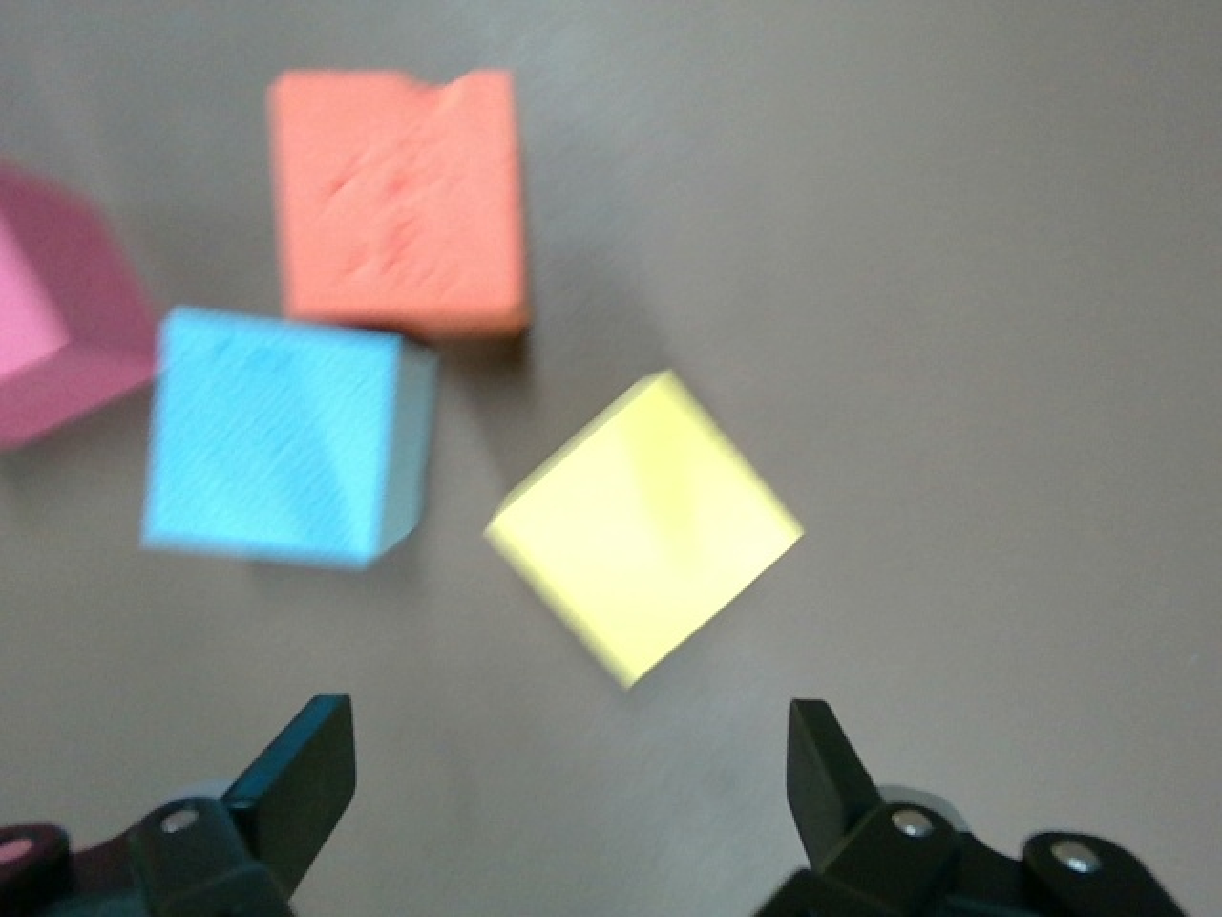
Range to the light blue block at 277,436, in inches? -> 7.6
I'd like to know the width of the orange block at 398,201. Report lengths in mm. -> 64
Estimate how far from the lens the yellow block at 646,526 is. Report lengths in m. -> 0.202
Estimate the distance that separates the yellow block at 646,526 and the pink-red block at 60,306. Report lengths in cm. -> 16.6
